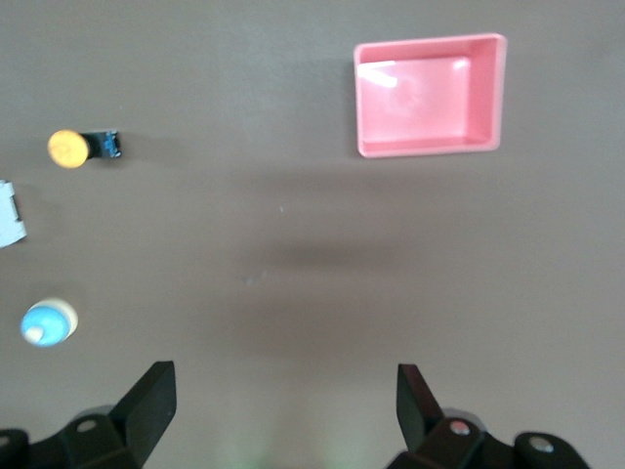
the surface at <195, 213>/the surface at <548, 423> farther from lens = the surface at <548, 423>
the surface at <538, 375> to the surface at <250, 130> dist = 0.542m
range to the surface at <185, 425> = 0.599m
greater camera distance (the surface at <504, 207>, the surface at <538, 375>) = the surface at <538, 375>
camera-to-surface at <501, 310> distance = 0.528m
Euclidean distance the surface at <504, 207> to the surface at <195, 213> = 0.400m
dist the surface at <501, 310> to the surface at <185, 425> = 0.514m
